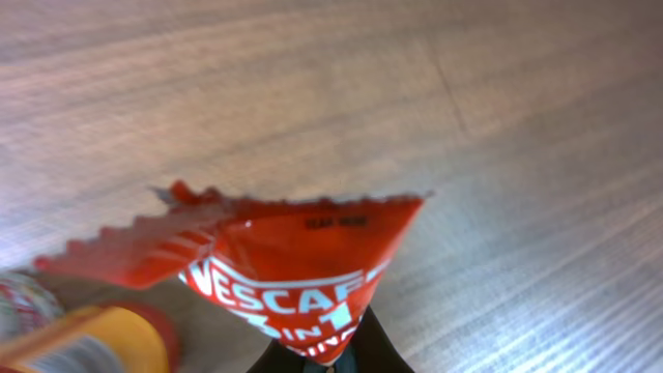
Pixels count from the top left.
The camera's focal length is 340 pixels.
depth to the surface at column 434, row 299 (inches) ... 9
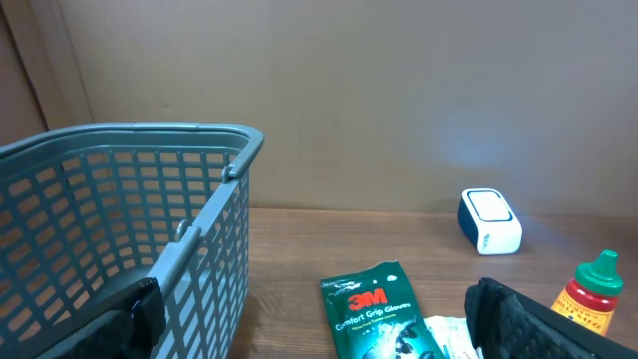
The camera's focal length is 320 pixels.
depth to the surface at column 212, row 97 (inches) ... 27
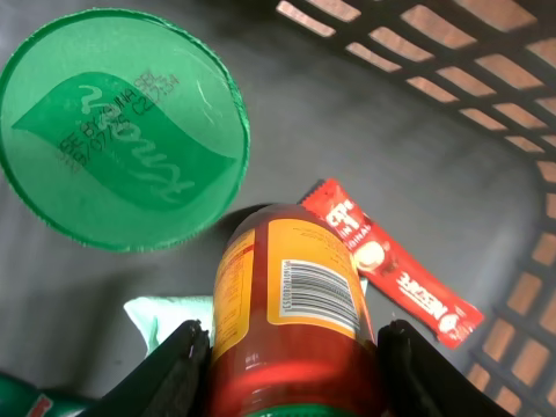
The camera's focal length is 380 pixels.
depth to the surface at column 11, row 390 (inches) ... 7
